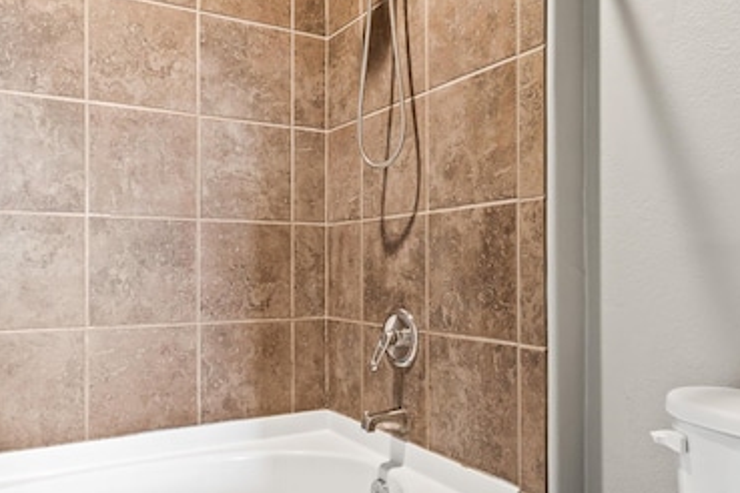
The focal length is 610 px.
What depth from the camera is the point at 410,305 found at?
1.58 m

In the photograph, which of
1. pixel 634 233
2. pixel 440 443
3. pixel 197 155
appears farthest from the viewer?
pixel 197 155

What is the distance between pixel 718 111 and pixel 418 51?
29.5 inches

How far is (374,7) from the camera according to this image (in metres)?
1.74

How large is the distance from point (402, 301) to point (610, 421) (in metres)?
0.58

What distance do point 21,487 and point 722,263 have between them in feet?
5.10

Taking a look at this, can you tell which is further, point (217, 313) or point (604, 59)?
point (217, 313)

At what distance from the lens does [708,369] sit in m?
1.07

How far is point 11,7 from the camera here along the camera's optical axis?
148 centimetres

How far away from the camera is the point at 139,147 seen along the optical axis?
164 centimetres

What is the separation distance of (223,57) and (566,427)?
1342 mm

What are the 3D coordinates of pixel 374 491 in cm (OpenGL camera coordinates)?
(1, -62, -154)

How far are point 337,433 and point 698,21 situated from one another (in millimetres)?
1400

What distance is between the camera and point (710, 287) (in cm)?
107

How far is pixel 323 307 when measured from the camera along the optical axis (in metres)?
1.94

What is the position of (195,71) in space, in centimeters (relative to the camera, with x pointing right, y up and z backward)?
(-50, 50, -173)

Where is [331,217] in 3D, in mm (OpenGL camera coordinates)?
(-124, 90, -1926)

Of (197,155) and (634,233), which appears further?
(197,155)

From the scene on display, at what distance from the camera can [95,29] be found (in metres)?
1.58

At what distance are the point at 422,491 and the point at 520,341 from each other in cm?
44

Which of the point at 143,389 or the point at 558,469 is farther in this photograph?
the point at 143,389

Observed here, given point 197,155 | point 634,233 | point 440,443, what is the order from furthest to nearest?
point 197,155
point 440,443
point 634,233

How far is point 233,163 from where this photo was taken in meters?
1.79
